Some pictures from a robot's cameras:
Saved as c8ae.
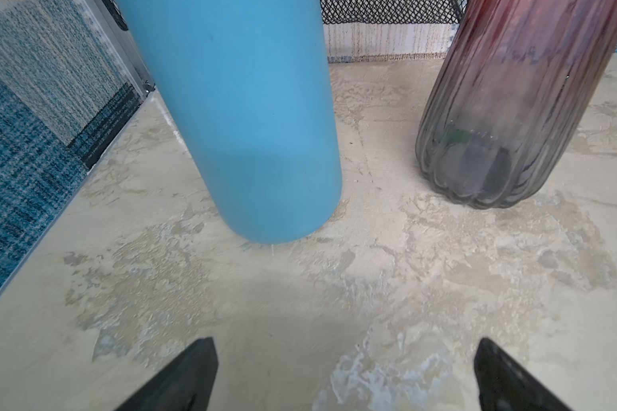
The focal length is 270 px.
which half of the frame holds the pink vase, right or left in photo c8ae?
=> Right
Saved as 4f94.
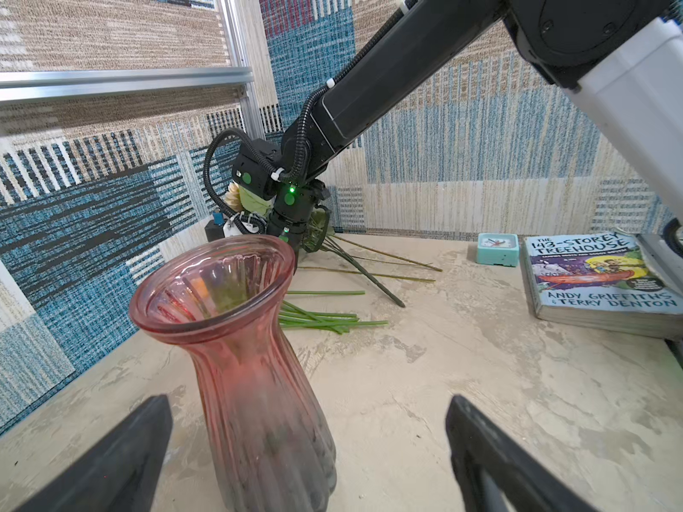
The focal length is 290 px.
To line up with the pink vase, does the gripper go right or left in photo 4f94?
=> Left
